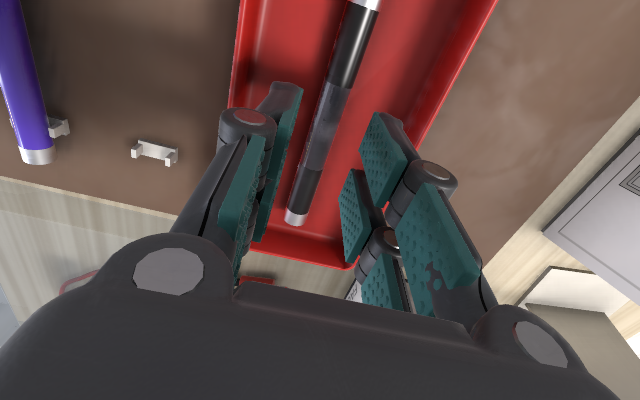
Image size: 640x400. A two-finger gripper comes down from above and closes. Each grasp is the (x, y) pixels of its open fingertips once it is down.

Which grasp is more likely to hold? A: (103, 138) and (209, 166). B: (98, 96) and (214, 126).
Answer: A

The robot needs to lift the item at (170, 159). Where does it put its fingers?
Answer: [[111, 129], [201, 170]]

